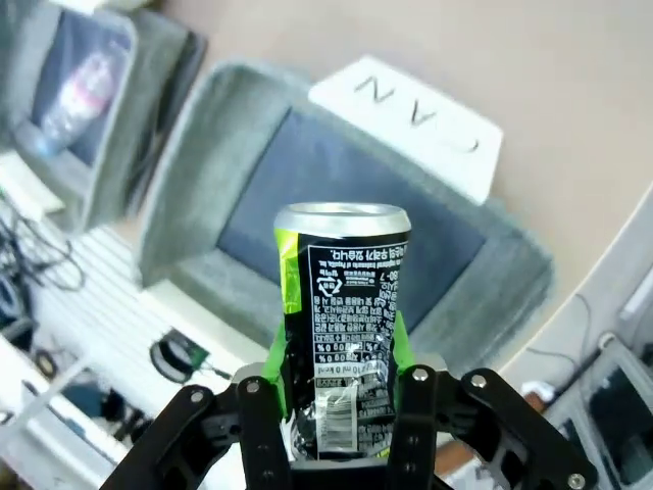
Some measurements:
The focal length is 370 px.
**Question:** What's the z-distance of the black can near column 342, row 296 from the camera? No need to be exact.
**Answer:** Around 0.12 m

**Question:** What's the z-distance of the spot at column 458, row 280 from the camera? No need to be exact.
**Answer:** Around 0.33 m

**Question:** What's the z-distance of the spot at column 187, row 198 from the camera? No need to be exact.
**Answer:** Around 0.32 m

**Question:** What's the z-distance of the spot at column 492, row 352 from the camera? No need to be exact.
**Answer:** Around 0.25 m

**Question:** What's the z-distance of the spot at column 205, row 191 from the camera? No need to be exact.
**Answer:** Around 0.33 m

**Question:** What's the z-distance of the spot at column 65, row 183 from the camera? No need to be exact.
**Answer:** Around 0.36 m

